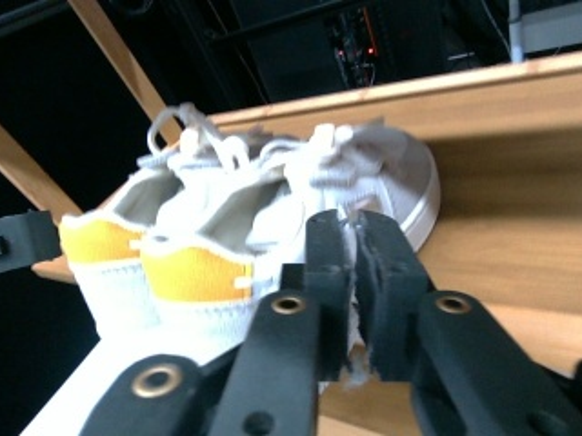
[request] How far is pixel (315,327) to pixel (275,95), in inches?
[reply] 66.6
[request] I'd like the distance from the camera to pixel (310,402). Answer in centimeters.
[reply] 5.2
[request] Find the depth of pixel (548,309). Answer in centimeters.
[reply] 13.2
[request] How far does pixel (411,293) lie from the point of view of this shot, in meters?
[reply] 0.076
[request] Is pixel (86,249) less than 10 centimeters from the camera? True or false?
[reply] false
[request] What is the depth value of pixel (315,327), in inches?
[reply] 2.6
